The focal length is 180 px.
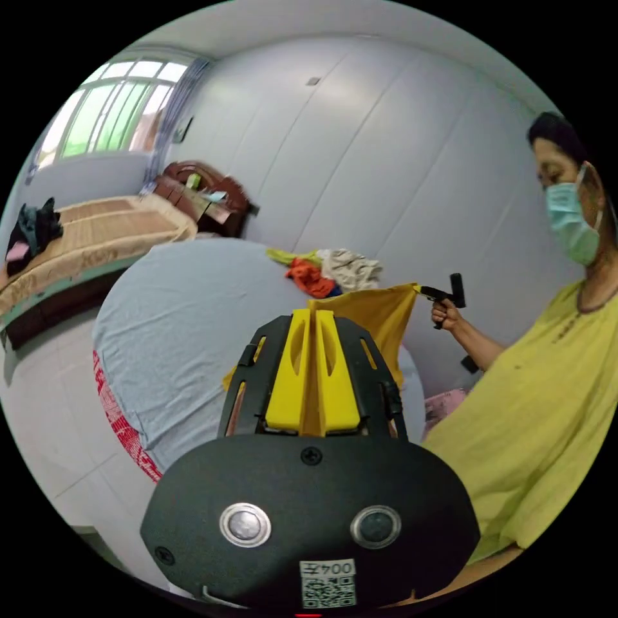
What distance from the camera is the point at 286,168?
1.31 meters

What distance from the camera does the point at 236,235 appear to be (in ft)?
5.66

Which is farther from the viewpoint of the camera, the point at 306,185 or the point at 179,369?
the point at 306,185

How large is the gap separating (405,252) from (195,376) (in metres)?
1.45

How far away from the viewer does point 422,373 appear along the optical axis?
1468mm

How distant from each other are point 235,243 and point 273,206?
27.82 inches

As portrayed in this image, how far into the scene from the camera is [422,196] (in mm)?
1002

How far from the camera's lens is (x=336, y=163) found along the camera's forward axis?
1.14 metres

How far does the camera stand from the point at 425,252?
1.15 m

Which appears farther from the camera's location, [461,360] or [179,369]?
[461,360]

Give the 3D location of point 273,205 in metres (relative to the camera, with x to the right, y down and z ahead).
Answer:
(-0.374, -1.050, 1.507)

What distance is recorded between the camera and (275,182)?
55.36 inches

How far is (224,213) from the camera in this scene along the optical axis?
4.947 feet

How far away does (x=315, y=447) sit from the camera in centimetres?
4.9

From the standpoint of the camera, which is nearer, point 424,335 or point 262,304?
point 262,304

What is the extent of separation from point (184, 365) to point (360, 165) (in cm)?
162.3

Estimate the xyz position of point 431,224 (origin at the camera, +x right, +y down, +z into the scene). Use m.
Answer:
(0.872, -0.666, 1.058)

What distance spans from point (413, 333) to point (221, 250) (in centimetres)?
156.3

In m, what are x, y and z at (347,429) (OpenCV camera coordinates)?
(0.014, 0.044, 0.061)

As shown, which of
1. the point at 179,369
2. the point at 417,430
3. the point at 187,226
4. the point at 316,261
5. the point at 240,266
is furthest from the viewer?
the point at 187,226

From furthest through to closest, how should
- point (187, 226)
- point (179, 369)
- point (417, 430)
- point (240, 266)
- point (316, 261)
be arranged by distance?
point (187, 226) > point (316, 261) > point (240, 266) > point (417, 430) > point (179, 369)

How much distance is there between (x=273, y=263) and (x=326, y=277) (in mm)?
351

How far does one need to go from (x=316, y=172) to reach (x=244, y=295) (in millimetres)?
1258
